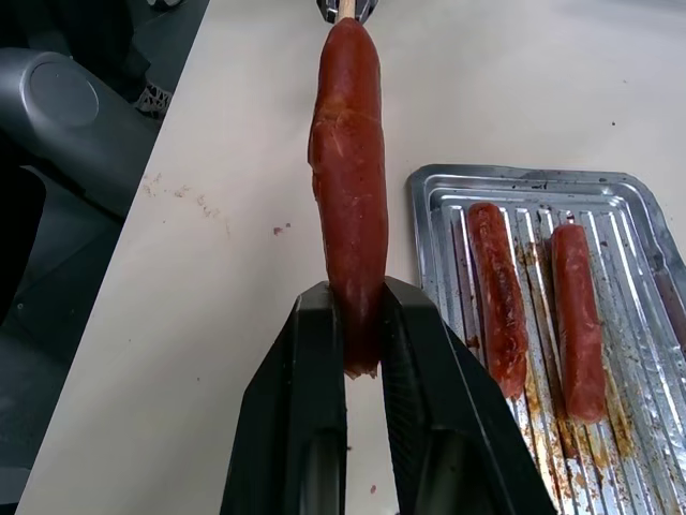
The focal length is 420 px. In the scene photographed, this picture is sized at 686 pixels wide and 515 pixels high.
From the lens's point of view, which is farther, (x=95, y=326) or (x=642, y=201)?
(x=642, y=201)

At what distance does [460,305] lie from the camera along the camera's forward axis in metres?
0.207

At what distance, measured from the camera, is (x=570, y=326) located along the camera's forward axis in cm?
19.3

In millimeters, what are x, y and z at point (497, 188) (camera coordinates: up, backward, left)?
(38, -232, -89)

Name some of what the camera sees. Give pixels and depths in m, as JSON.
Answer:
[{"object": "short reddish-brown sausage", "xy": [349, 203], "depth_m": 0.089}]

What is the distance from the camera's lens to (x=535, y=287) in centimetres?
21.4

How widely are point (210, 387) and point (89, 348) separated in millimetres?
54

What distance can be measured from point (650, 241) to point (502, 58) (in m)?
0.146

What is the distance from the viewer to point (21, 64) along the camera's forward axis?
326 mm

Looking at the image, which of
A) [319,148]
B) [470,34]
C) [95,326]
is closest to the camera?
[319,148]

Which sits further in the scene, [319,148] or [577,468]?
[577,468]

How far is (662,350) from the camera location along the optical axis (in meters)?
0.205

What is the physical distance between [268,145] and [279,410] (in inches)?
7.55

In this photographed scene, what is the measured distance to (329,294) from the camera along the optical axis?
88mm

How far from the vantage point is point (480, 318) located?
0.204 meters

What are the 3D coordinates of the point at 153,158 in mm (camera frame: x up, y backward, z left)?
(51, -217, 95)

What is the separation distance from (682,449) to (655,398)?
2.3 centimetres

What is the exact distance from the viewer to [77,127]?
0.350 m
